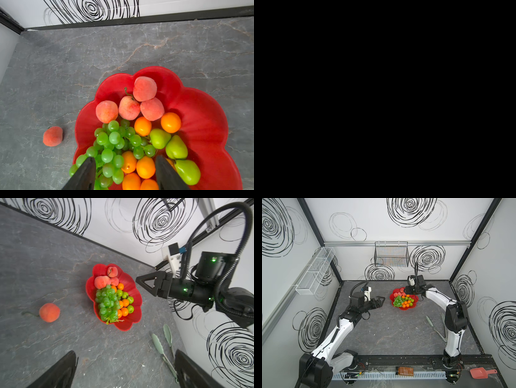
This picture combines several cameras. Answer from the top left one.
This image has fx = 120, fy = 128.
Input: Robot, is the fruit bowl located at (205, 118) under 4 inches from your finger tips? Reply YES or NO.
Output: NO
